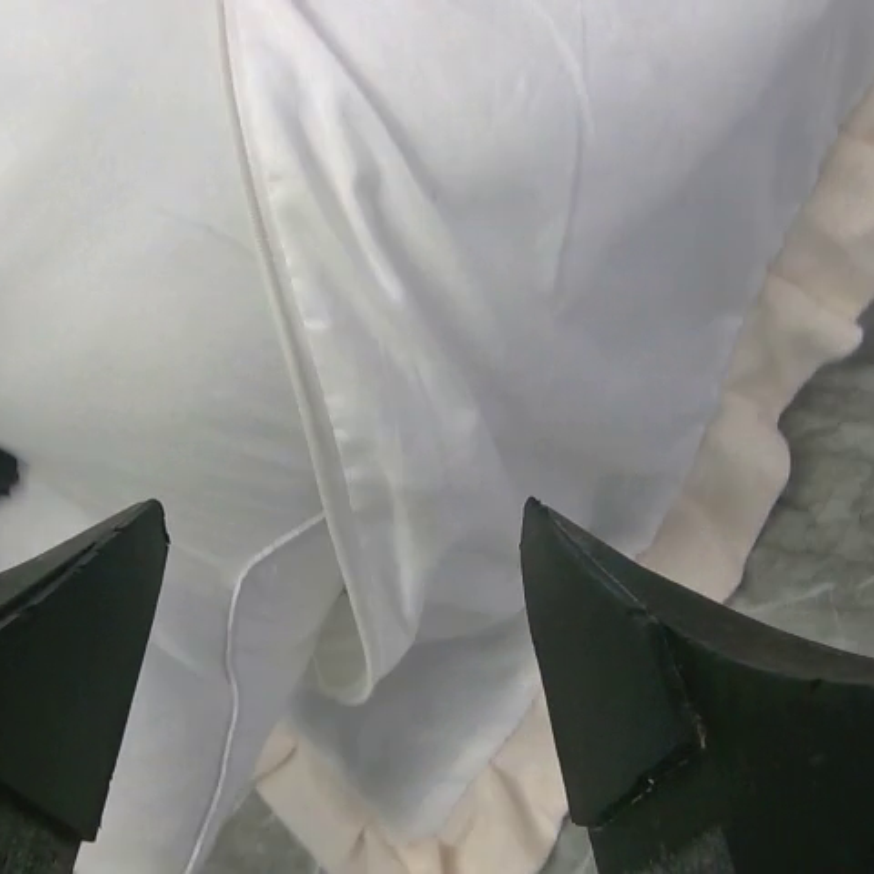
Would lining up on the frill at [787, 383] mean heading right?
Yes.
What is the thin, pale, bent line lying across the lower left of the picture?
a white string or cord
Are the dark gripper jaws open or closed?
open
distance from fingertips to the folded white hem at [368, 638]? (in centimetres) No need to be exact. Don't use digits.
Eight centimetres.
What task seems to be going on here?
A gripper seems to be handling the opening of a white fabric cover.
